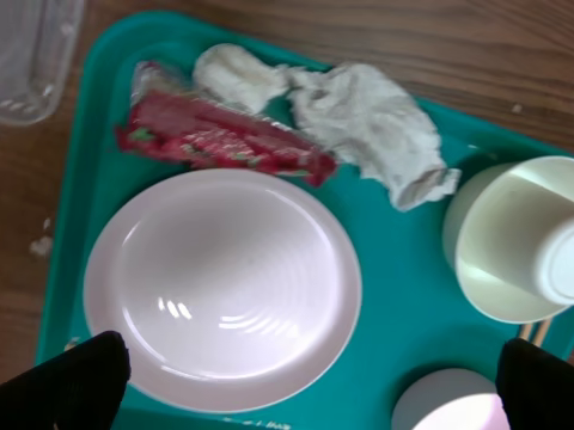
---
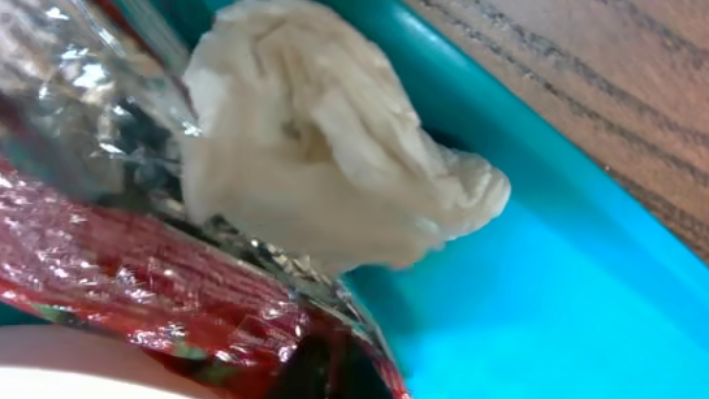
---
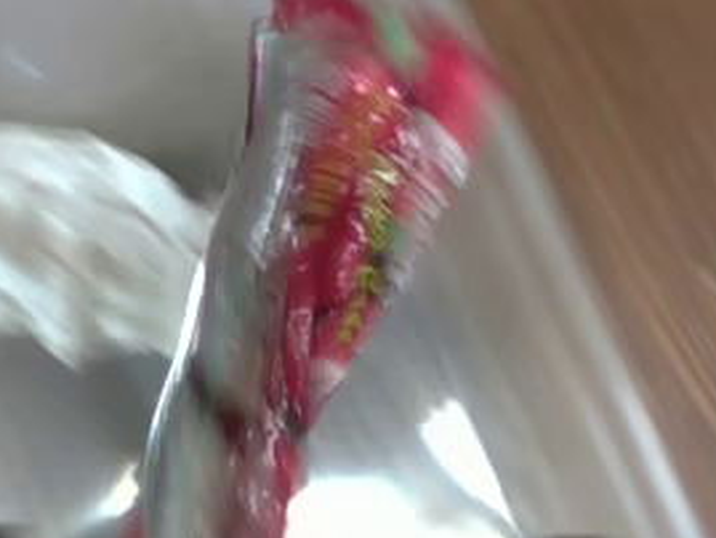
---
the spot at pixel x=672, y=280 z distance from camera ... 11.9 inches
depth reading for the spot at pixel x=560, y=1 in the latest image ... 12.0 inches
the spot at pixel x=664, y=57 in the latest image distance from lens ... 12.1 inches
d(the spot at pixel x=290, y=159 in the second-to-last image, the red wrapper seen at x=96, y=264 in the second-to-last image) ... 1.6 inches
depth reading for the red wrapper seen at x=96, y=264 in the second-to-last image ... 2.9 inches
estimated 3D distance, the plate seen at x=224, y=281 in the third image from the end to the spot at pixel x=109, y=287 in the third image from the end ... 3.0 inches
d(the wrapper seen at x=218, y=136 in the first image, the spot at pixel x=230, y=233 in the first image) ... 2.9 inches
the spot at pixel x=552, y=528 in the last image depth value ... 11.4 inches
